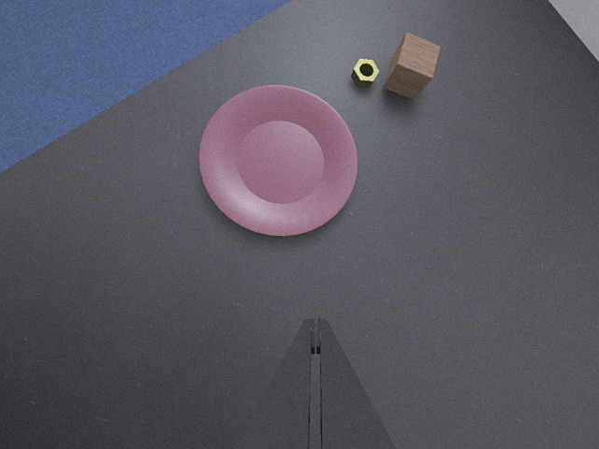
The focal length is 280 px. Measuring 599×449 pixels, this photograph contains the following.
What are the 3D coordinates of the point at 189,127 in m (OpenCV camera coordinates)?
(-0.139, -0.125, 0.372)

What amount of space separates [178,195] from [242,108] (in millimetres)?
139

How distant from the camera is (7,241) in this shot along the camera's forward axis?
340 mm

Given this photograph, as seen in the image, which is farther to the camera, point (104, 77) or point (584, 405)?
point (104, 77)

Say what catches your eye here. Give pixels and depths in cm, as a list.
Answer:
- nut [367,68]: 39.6 cm
- plate [278,160]: 37.2 cm
- block [412,66]: 35.3 cm

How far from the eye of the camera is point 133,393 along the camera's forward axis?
1.079 ft

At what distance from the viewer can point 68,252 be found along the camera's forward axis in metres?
0.343

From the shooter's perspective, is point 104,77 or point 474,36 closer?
point 474,36

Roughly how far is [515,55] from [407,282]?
41.9 cm

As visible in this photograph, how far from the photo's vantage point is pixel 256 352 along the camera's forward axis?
1.126 feet

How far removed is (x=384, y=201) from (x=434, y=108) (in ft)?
0.558

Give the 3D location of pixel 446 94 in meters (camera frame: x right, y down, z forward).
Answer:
(0.229, -0.199, 0.410)

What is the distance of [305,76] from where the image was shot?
39.5cm

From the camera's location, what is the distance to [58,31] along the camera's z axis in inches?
49.18

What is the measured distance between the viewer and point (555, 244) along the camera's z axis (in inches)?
15.45

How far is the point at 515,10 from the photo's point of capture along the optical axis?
1.446 ft

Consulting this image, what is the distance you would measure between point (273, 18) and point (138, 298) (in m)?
0.416
